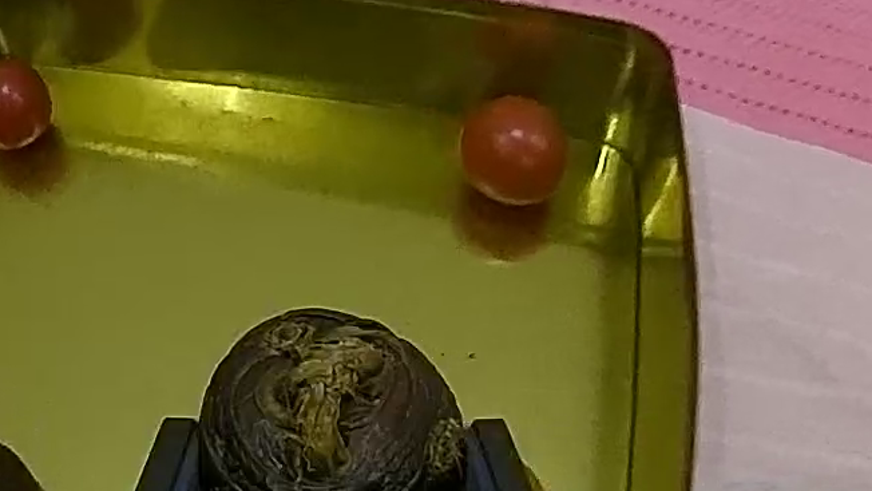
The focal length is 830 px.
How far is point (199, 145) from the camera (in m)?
0.256
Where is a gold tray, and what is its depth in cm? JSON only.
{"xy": [252, 149], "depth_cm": 25.4}
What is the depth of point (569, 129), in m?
0.243
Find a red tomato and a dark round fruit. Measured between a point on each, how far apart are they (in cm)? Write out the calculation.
Red tomato: pixel (511, 137), depth ≈ 22.0 cm
Dark round fruit: pixel (333, 432), depth ≈ 10.7 cm
Offset across the image ≈ 7.2 cm
Depth offset = 22.0 − 10.7 = 11.3 cm
Straight-line distance = √(offset across the image² + depth offset²) = √(7.2² + 11.3²) = 13.4 cm
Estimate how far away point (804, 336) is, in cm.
20.4
